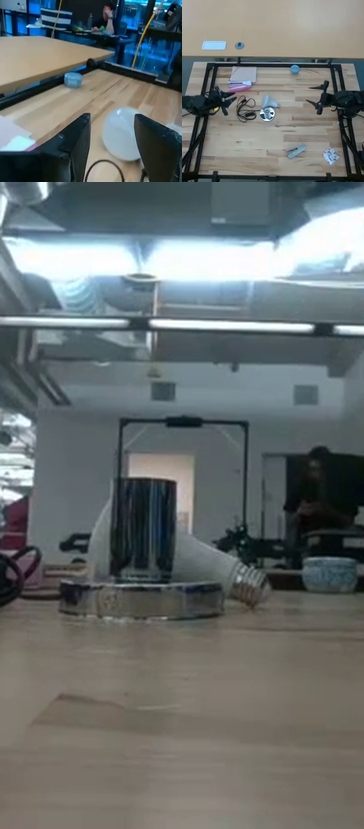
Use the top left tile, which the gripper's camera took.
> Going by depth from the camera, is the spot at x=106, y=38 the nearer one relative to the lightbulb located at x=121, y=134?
no
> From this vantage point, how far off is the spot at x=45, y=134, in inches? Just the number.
13.5
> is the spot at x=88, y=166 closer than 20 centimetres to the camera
no
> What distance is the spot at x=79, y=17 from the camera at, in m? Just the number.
2.619
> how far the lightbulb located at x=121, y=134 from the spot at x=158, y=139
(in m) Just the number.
0.259
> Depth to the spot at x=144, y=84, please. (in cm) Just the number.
71.0
